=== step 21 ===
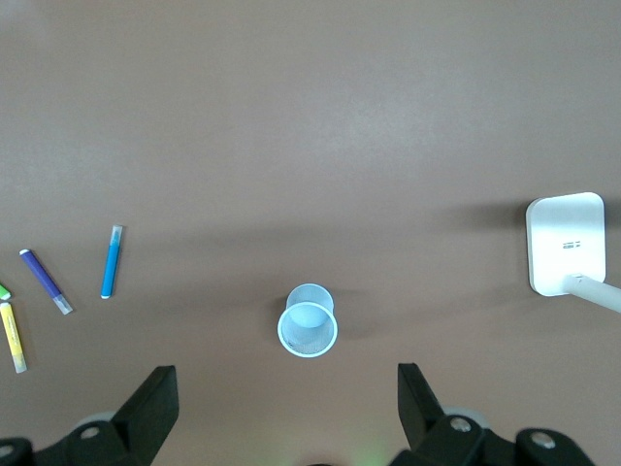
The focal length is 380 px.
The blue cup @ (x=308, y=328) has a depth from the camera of 656mm.
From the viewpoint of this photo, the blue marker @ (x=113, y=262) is 644mm away.
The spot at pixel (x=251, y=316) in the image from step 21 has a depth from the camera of 666mm.
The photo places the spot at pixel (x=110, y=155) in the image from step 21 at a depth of 625mm.
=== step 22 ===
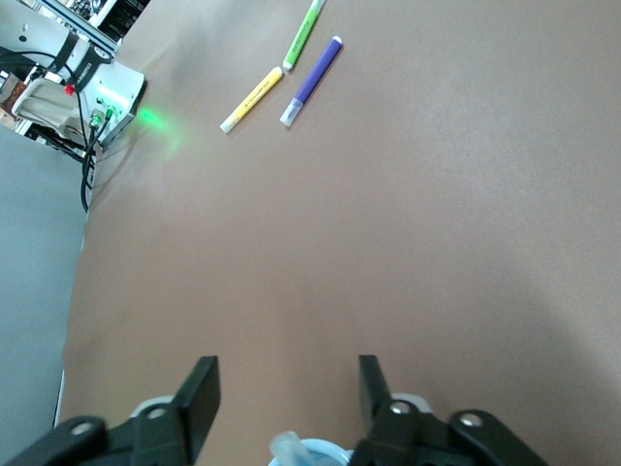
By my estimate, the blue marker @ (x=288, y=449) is 179mm from the camera.
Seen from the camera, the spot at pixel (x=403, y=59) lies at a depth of 412mm.
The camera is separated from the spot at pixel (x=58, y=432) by 103mm.
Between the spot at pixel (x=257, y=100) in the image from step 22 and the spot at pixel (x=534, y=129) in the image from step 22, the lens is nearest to the spot at pixel (x=534, y=129) in the image from step 22.
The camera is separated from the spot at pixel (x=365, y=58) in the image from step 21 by 592mm.
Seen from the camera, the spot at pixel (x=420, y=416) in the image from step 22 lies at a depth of 111mm.
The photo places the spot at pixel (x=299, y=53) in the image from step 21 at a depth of 593mm.
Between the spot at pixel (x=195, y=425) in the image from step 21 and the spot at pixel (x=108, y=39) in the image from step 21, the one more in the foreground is the spot at pixel (x=108, y=39) in the image from step 21.
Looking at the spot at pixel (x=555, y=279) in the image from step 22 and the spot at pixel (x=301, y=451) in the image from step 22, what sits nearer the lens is the spot at pixel (x=301, y=451) in the image from step 22.
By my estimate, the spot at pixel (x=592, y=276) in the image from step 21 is 625mm from the camera.
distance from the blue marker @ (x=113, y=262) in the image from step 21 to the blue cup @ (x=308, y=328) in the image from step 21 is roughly 356mm
